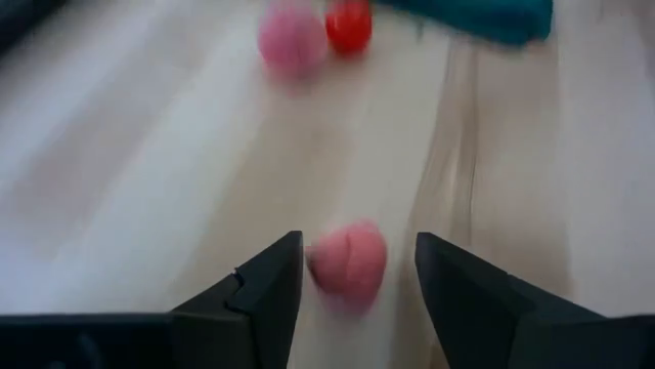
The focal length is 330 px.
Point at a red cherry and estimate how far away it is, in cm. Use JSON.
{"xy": [349, 19], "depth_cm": 16.2}
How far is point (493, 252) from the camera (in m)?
0.121
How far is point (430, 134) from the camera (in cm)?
14.8
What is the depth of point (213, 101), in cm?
15.9
